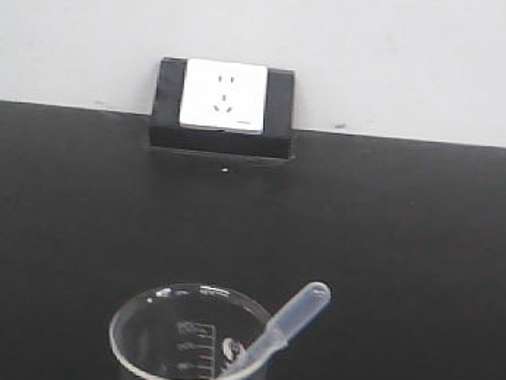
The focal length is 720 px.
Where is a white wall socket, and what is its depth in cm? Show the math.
Location: (224, 92)
Opposite edges: (183, 92), (266, 101)
Span in the image = √((266 - 183)² + (101 - 92)²) = 83 px
Actual span ≈ 8.8 cm
Depth = focal length × actual span / span in the image = 720 × 8.8 / 83 = 76.3 cm
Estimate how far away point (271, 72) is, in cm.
79.4
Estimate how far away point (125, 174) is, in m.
0.70
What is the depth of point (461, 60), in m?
0.81
